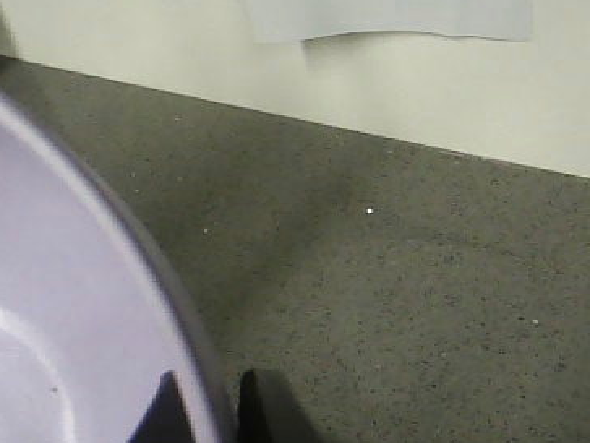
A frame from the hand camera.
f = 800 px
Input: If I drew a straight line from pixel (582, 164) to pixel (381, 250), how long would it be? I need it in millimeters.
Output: 159 millimeters.
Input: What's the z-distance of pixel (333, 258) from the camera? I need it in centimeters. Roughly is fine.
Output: 61 centimeters.
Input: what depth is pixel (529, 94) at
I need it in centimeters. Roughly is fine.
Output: 59 centimeters.
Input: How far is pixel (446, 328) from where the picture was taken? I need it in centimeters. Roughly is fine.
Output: 55 centimeters.
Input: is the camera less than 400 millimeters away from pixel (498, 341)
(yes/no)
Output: No.
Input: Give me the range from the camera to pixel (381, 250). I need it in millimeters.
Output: 607 millimeters.
